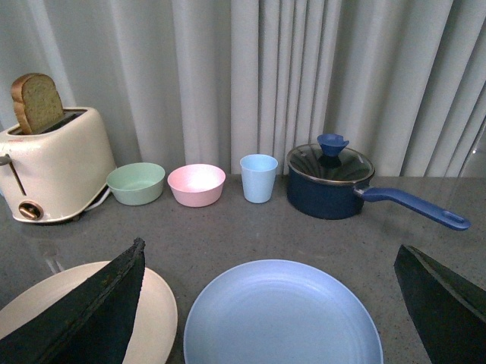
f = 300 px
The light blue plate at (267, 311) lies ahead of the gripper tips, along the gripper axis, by 181 millimeters.
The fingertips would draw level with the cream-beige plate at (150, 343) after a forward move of 133 millimeters.
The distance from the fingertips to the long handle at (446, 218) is 429 millimeters.
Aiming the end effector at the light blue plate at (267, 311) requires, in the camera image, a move down.
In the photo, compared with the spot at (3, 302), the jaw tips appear higher.
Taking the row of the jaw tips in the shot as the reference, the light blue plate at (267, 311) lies below it.
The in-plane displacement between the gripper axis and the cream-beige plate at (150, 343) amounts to 115 millimeters left and 262 millimeters down.
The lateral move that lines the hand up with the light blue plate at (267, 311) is 23 millimeters right.
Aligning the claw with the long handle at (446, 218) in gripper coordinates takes 279 millimeters right and 183 millimeters down.
